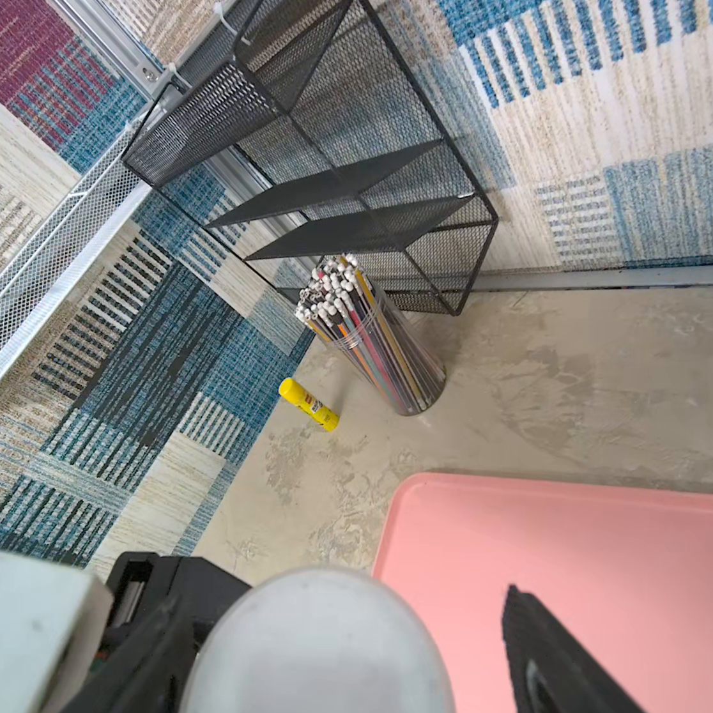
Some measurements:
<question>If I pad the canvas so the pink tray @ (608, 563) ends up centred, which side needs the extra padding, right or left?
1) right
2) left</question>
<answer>1</answer>
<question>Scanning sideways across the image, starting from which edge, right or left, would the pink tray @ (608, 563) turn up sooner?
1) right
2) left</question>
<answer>1</answer>
